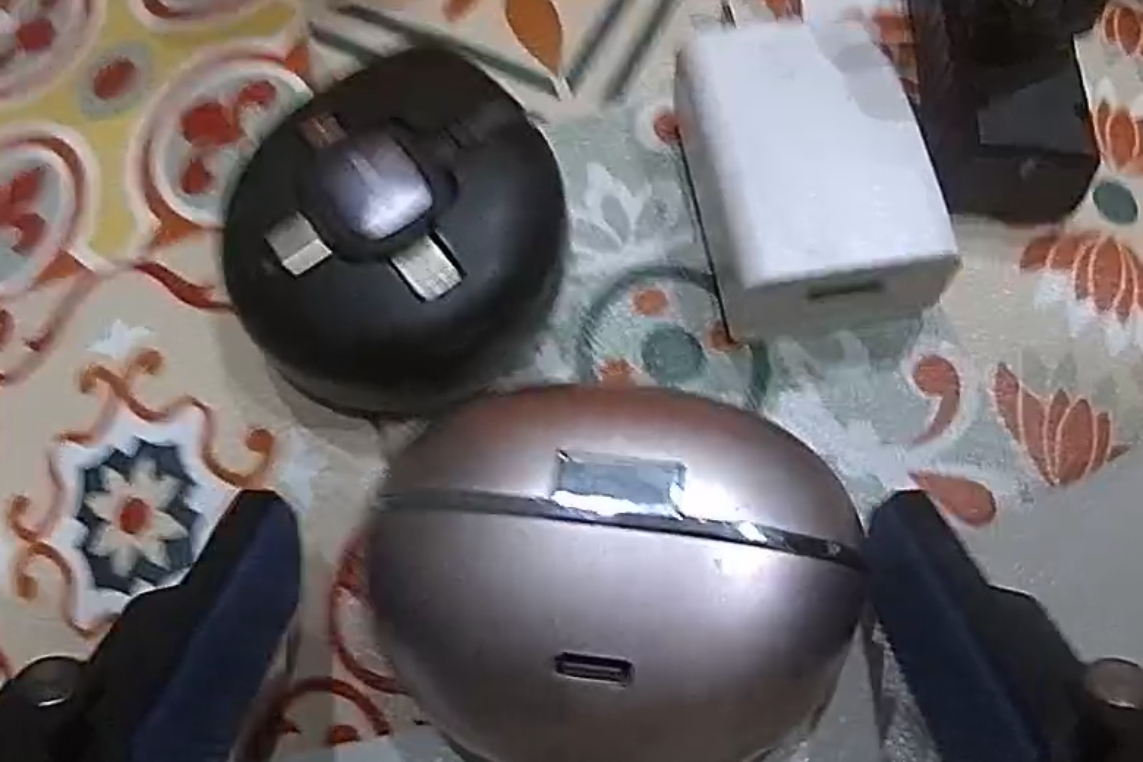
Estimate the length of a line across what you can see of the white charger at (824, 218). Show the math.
Actual size: about 5.1 cm
Endpoints: (777, 20), (851, 331)
Apparent size = sqrt((851 - 777)^2 + (331 - 20)^2) = 320 px
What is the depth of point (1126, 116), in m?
0.158
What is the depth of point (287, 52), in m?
0.176
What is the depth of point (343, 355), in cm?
12.0
